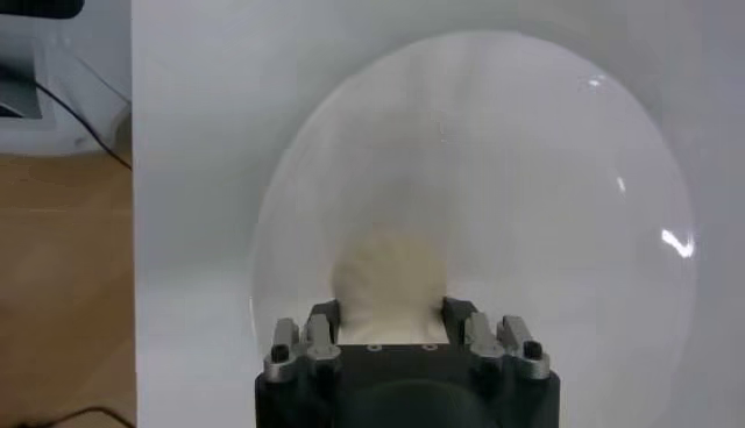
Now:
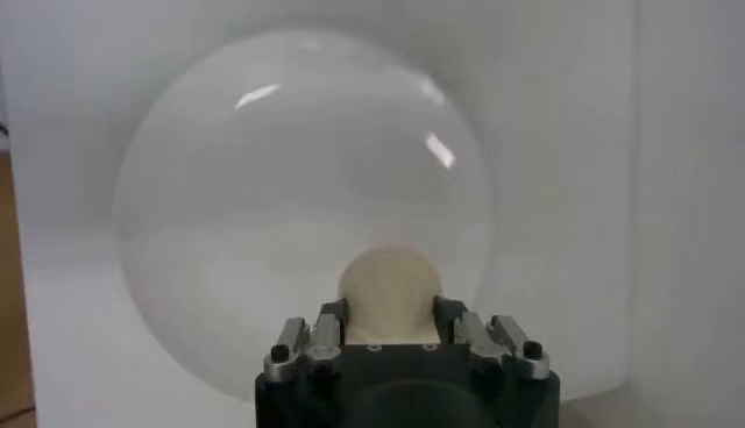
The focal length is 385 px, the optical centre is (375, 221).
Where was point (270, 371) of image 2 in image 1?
on the gripper
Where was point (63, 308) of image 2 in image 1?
[176, 365]
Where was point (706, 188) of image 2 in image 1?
out of view
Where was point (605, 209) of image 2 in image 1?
out of view
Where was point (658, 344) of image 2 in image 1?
out of view
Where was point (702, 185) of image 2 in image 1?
out of view
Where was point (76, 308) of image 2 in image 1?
[191, 366]
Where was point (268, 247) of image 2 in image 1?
hidden
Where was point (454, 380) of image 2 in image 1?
on the gripper
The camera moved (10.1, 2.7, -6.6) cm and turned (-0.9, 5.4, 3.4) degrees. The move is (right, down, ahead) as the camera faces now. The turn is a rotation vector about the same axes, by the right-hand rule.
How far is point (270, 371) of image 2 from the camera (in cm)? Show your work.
Match in image 1: it moves with the camera, so can't triangulate
Depth ~ 14.0 cm
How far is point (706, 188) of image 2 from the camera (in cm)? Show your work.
Match in image 1: out of view, so can't triangulate
Depth ~ 37.6 cm
